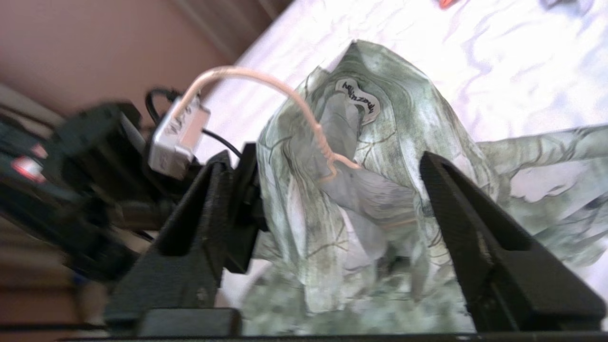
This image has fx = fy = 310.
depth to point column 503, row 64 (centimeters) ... 55.8
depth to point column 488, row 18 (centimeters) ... 61.0
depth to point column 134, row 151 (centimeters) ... 23.6
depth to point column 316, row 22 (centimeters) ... 82.2
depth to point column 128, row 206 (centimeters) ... 25.5
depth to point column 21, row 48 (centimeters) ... 114.4
